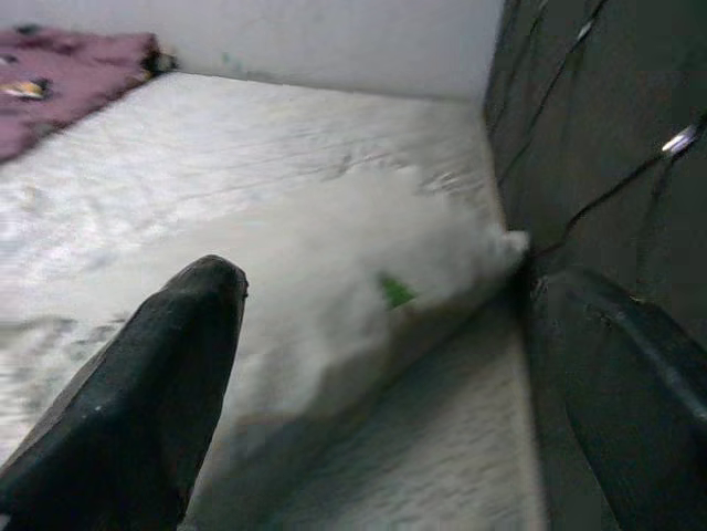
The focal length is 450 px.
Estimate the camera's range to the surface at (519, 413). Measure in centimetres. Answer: Somewhere near 52.5 centimetres.
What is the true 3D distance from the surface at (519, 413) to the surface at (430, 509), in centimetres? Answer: Best guess: 16.1 centimetres.
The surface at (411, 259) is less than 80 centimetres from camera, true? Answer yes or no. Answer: yes
